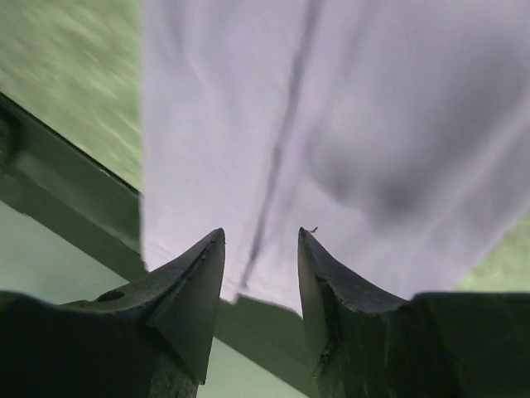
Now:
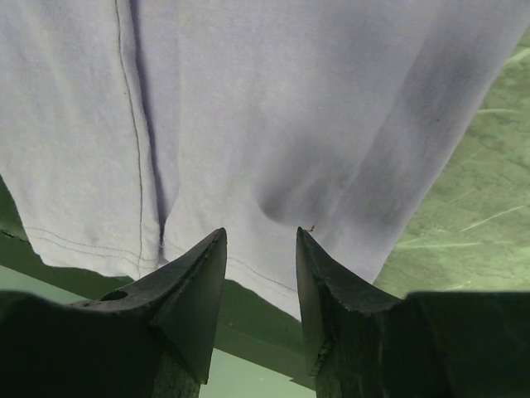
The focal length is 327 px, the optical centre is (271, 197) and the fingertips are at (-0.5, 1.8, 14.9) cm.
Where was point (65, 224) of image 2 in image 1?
[176, 244]
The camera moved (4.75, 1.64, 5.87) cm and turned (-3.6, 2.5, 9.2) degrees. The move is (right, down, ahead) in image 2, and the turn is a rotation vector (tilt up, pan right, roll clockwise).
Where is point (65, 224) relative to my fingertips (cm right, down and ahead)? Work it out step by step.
Match in image 1: (176, 244)
Lens distortion: small
With the camera's turn undone = (176, 244) rotated by (3.6, -2.5, -9.2) degrees = (168, 240)
Parallax in x = 168 − 65 = 103 px
Pixels from centre = 168 − 271 = -103 px
Depth = (focal length × move right − pixels from centre × move ahead) ÷ parallax = (327 × 4.75 − (-103) × 5.87) ÷ 103 = (1553.25 − (-604.61)) ÷ 103 = 2157.86 ÷ 103 = 21.0 cm
Right of the camera ≈ -13.4 cm
Down from the camera ≈ 1.7 cm
Offset = (right, down, depth) − fingertips = (-13.4, 1.7, 21.0) − (-0.5, 1.8, 14.9) = (-12.9, -0.1, 6.1) cm
Would closing now pinch that exact spot? no
